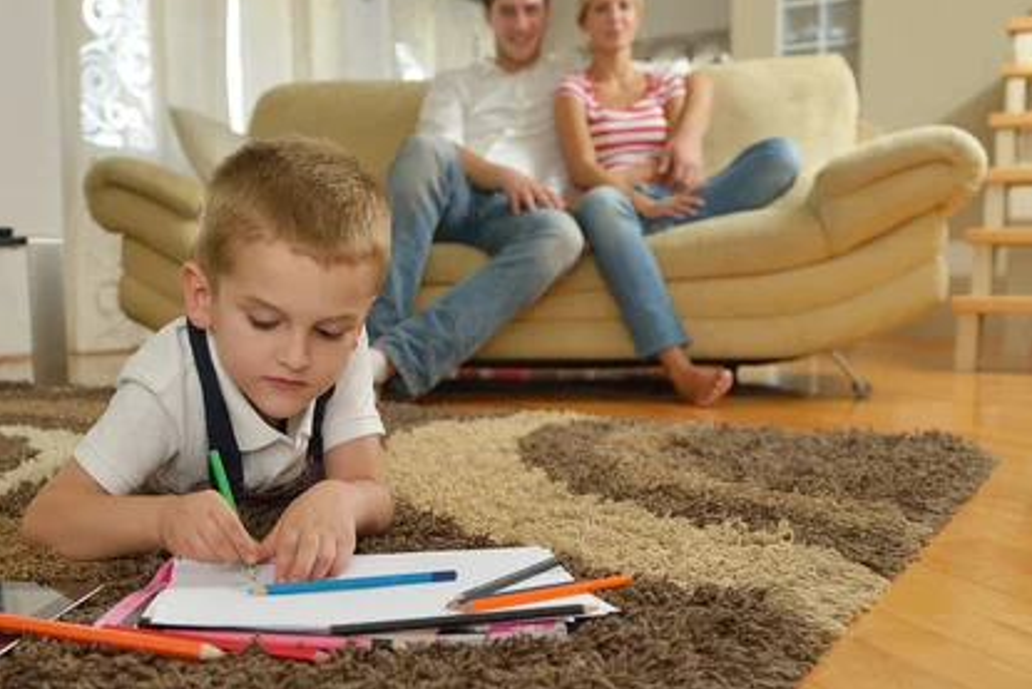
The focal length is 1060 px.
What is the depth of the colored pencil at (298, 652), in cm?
66.5
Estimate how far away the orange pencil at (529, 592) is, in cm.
71.2
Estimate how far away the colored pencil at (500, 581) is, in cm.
74.2
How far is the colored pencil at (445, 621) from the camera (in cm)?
68.0
